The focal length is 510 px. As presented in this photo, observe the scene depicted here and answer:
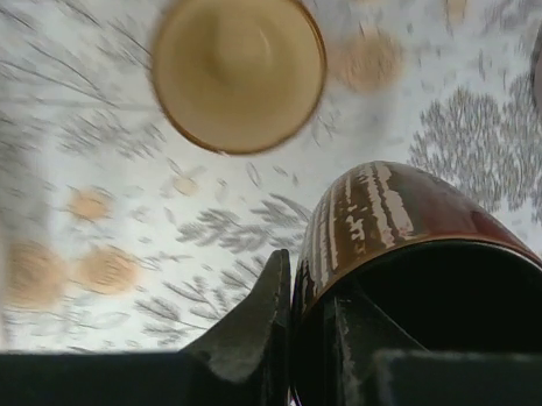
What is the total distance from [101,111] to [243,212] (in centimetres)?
8.4

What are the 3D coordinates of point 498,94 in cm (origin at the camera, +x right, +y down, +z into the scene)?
(11.9, -5.7, 25.5)

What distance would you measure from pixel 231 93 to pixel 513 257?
11.6 centimetres

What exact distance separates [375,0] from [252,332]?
19.3 centimetres

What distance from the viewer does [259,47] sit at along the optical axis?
184mm

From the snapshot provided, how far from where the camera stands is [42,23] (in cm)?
22.4

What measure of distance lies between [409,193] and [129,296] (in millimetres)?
196

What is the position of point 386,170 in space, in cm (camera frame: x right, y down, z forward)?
(3.5, -1.0, 15.0)

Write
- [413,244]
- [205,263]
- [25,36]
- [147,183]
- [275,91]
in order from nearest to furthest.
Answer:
[413,244]
[275,91]
[25,36]
[147,183]
[205,263]

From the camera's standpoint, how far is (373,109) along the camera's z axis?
9.93 inches

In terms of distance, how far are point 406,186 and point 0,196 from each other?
204mm

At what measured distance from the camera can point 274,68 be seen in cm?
18.7

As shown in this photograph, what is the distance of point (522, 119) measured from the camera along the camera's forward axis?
262 millimetres

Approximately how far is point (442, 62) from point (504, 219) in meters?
0.10

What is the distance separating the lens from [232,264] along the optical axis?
10.99 inches

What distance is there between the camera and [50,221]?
0.852ft

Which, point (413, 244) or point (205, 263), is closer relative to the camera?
point (413, 244)

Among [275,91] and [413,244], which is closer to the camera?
[413,244]

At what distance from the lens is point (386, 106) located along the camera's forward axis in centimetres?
25.2

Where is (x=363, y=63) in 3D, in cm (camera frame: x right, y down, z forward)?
(4.5, -6.8, 24.2)

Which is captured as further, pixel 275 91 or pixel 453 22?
pixel 453 22

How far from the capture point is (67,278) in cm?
27.3

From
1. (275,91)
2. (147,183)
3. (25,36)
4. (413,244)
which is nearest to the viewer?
(413,244)
